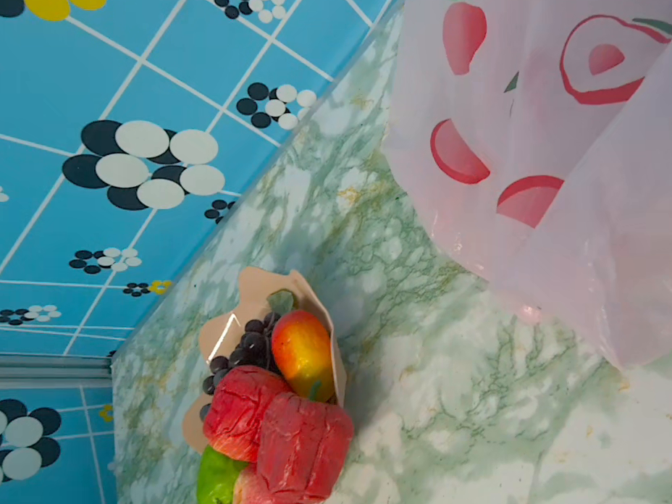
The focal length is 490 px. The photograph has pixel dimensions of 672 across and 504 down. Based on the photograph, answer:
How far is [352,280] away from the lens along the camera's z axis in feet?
1.676

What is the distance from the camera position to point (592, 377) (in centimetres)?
30.1

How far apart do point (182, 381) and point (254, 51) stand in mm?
436

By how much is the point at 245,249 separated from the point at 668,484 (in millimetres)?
550

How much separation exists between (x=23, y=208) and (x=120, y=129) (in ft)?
0.565

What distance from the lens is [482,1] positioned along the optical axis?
33.4 cm

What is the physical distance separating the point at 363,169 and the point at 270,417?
0.254 m

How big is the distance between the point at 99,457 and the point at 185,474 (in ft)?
1.092

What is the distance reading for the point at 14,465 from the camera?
889 mm

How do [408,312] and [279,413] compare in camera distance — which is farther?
[408,312]

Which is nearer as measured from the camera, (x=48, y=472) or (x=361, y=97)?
(x=361, y=97)

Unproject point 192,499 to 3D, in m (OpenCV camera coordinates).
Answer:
(-0.174, 0.298, 0.679)

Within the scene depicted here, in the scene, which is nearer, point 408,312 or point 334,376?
point 334,376

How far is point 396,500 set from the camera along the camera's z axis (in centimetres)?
41.7

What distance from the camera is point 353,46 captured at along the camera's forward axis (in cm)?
61.0

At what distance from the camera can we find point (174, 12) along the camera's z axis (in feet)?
1.825

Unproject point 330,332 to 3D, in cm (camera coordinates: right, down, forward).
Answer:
(0.0, 6.5, 43.3)

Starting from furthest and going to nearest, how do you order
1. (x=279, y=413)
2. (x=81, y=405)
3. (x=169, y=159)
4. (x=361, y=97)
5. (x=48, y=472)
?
(x=81, y=405) > (x=48, y=472) > (x=169, y=159) > (x=361, y=97) > (x=279, y=413)

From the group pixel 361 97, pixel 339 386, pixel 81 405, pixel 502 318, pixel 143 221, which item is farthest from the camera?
pixel 81 405

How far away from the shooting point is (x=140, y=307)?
934 millimetres

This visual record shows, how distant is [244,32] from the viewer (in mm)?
581

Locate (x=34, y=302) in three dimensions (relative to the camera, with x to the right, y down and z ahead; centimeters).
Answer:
(-43.9, 7.3, 86.8)

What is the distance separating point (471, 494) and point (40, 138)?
594 mm
